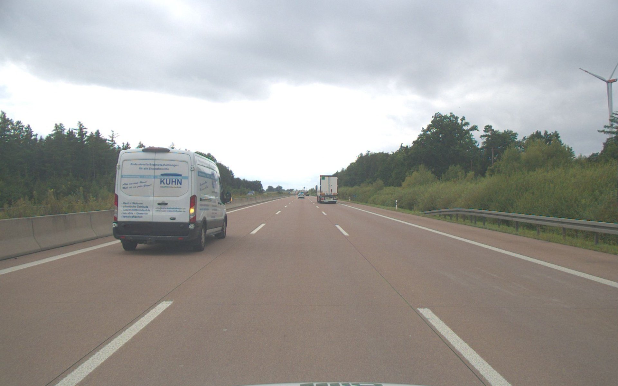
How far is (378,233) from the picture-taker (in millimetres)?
20589

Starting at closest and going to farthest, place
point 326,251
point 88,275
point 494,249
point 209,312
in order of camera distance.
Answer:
point 209,312 → point 88,275 → point 326,251 → point 494,249

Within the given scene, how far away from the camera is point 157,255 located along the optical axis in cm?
1100

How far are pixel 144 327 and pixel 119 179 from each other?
15.8 ft

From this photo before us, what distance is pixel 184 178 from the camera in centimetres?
1116

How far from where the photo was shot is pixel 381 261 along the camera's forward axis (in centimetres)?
1195

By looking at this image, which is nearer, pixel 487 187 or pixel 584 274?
pixel 584 274

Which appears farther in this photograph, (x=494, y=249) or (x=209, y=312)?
(x=494, y=249)

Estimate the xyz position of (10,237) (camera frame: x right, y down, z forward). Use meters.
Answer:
(-6.85, 1.03, 11.72)

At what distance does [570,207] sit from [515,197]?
236 inches

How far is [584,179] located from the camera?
2542cm

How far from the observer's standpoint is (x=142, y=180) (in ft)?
33.1

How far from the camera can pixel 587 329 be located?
19.8 ft

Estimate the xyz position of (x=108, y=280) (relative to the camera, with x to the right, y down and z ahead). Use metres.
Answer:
(-3.58, 1.50, 9.06)

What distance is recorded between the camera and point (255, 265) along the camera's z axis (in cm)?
1099

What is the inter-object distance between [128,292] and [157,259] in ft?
13.0

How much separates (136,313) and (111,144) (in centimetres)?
457

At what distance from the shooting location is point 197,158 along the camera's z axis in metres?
12.7

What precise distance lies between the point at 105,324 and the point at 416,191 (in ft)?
184

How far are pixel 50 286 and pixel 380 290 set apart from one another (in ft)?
17.5

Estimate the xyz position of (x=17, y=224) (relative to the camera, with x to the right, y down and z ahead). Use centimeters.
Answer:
(-685, 75, 1200)

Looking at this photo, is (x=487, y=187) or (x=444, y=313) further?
(x=487, y=187)

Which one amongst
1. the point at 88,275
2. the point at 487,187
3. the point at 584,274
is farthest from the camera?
the point at 487,187
